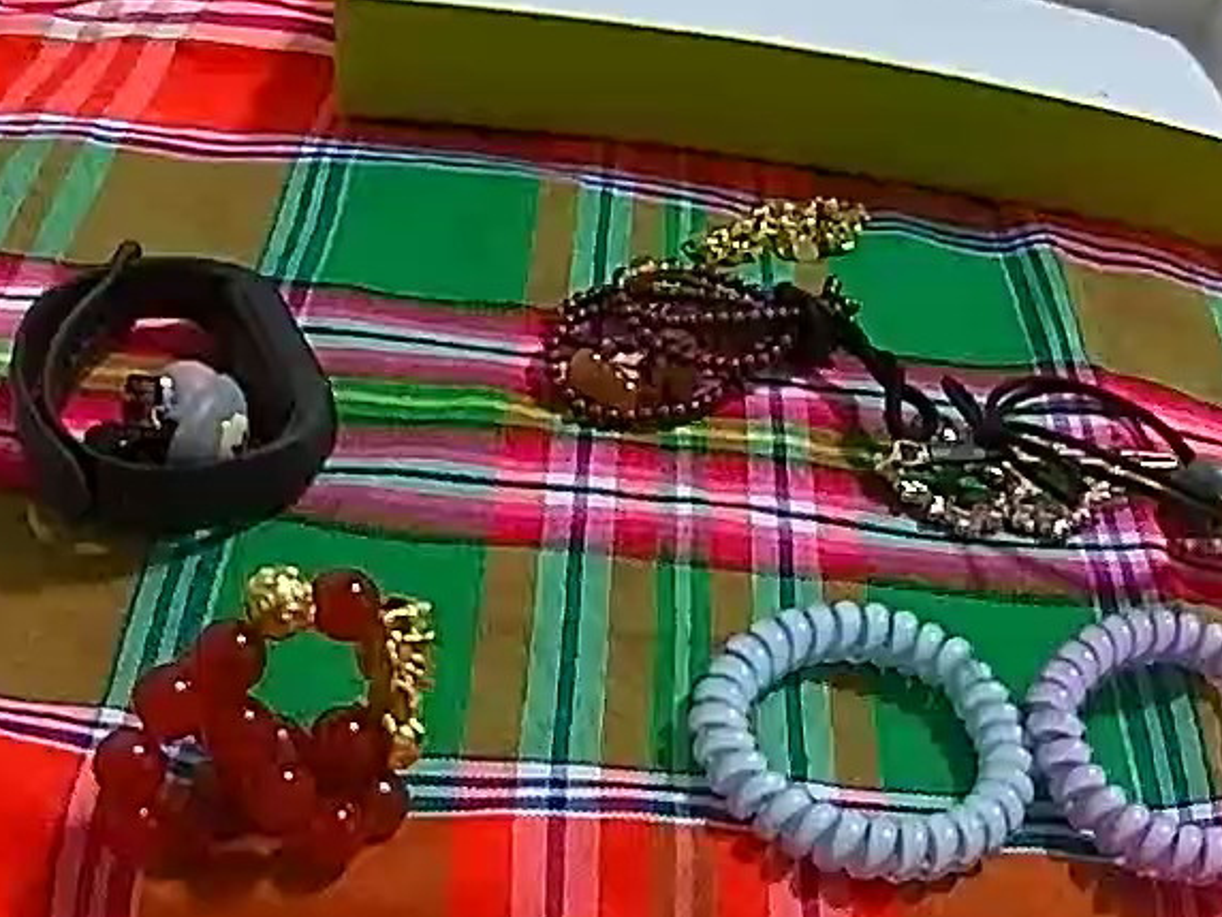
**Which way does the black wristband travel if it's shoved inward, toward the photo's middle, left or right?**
right

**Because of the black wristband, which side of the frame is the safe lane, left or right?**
right

